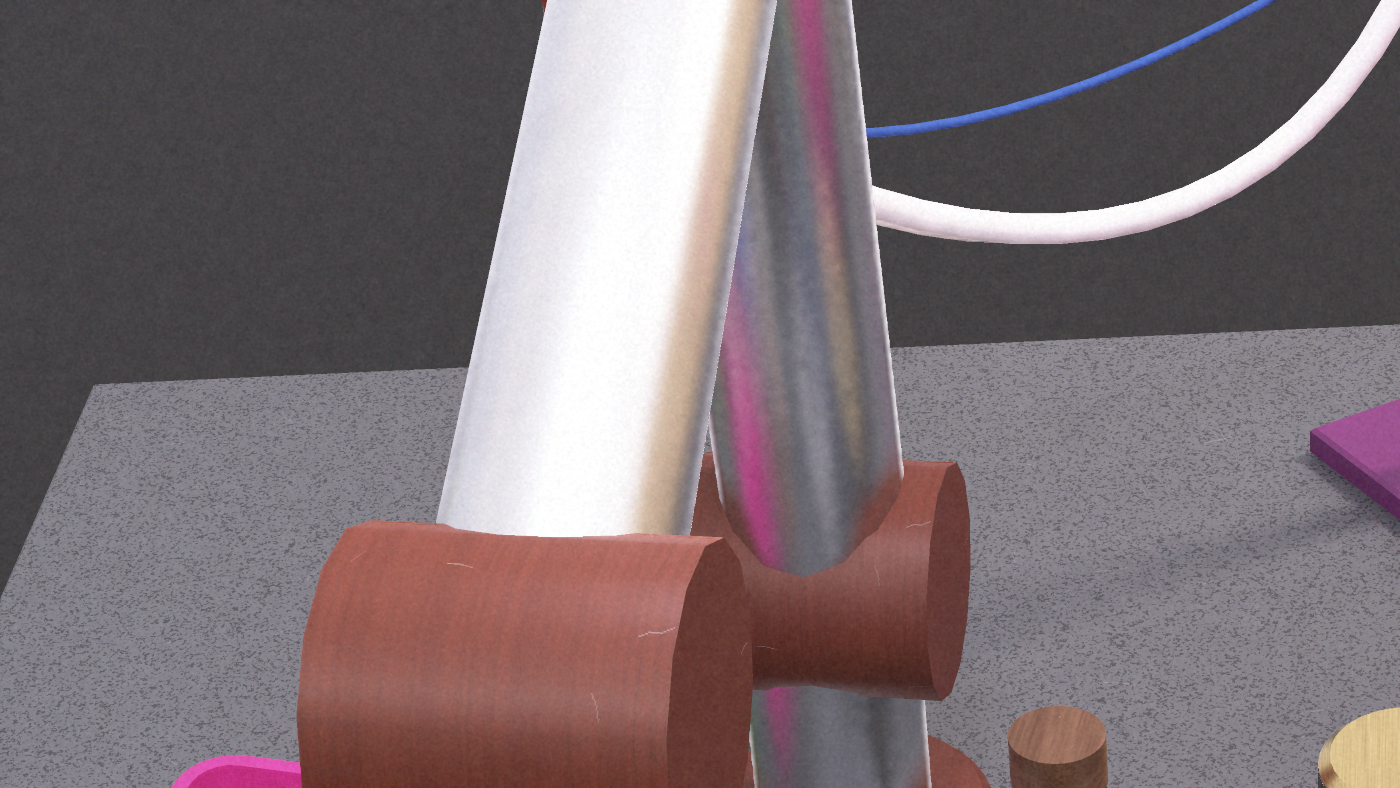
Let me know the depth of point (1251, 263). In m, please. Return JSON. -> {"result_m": 3.07}
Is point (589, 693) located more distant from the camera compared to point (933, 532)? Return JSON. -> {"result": false}
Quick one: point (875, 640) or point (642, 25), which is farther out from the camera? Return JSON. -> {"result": "point (875, 640)"}
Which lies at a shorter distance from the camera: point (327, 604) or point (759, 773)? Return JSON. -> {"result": "point (327, 604)"}
